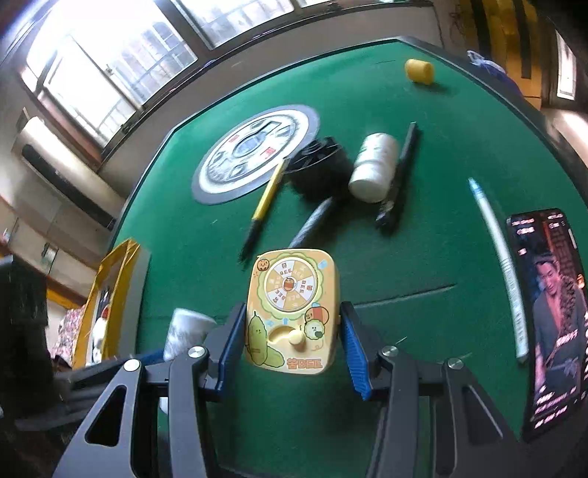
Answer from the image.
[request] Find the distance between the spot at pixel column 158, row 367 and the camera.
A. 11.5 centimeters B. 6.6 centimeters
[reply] B
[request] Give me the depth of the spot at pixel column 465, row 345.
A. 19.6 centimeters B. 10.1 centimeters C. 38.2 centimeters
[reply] B
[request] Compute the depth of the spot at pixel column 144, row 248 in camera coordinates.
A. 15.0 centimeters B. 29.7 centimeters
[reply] B
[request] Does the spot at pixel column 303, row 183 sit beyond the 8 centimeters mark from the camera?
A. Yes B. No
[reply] A
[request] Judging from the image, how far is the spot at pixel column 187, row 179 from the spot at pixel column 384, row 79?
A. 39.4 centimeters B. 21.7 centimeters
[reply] A
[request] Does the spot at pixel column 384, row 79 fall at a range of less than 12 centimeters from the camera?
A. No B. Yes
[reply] A
